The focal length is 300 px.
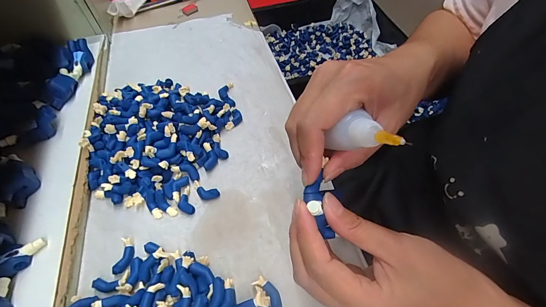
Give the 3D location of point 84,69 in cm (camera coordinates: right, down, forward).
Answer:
(-23.3, -10.4, 37.0)

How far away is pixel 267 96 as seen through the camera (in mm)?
361

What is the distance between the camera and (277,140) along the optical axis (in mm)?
320

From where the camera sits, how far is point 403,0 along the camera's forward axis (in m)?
2.269

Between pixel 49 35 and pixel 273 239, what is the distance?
0.423 meters

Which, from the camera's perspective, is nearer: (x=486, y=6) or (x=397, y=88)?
(x=397, y=88)

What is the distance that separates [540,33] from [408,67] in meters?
0.086

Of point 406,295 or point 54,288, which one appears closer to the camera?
point 406,295

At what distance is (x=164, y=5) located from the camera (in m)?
0.502

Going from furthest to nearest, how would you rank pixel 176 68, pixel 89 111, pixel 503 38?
pixel 176 68 → pixel 89 111 → pixel 503 38

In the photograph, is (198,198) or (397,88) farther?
(198,198)

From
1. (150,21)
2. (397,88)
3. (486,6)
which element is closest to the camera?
(397,88)

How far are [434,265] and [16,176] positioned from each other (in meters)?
0.337

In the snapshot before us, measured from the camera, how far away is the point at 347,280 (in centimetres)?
16.2

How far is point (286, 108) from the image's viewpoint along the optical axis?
0.346 meters

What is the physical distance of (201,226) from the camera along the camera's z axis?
0.876 feet

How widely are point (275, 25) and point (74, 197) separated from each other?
2.209 ft

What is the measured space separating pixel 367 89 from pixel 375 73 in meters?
0.013

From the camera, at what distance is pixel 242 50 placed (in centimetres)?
41.7

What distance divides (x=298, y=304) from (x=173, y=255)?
0.107 metres

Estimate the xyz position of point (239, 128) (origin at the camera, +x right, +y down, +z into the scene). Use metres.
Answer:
(-0.038, -0.029, 0.335)

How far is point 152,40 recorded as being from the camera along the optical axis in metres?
0.438

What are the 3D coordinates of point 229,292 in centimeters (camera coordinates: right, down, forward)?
(-3.2, 10.3, 22.1)
